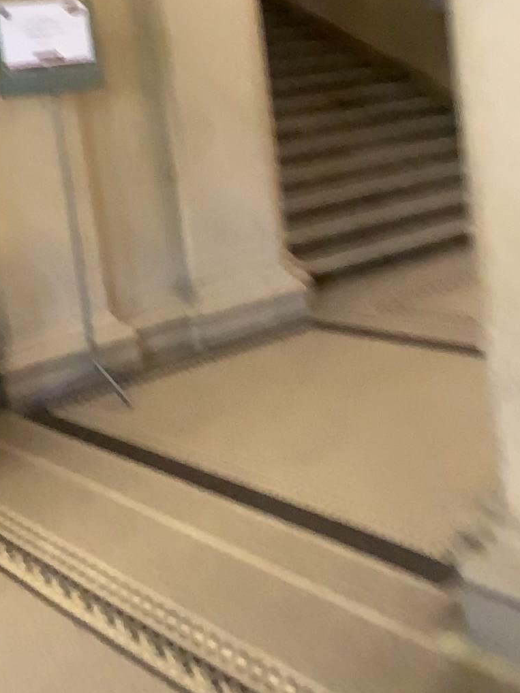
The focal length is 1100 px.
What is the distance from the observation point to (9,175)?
4968 mm

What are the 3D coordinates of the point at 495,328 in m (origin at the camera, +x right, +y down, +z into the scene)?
(0.53, -0.04, 2.44)

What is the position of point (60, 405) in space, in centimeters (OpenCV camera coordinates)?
(-90, 26, 504)

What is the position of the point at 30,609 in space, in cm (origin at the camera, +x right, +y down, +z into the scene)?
(-64, 73, 320)

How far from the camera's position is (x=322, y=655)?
273cm

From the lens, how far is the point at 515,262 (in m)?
2.34

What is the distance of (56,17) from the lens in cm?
469

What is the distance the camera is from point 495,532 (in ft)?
8.47

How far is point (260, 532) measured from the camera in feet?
11.4

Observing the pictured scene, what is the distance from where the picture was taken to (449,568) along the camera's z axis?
3069mm

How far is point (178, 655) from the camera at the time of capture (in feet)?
9.27

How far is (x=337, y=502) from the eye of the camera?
11.8 ft
